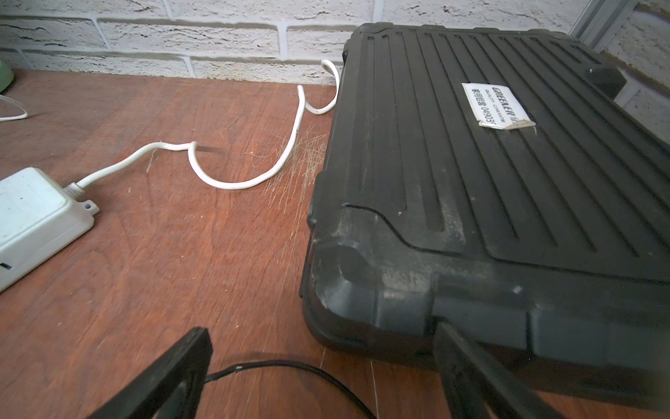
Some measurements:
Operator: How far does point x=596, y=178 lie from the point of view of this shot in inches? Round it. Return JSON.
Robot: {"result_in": 5}
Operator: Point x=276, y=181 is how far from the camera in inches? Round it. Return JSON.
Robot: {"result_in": 9}
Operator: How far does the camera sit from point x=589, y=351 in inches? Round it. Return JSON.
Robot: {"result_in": 3}
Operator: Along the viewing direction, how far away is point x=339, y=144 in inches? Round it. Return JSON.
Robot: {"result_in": 6}
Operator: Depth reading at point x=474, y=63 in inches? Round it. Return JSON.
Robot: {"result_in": 9}
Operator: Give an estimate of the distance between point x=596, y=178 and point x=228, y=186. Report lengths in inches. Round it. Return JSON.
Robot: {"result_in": 10}
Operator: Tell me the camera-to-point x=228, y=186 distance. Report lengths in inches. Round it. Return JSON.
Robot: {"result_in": 9}
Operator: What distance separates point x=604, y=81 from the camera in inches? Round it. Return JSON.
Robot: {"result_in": 8}
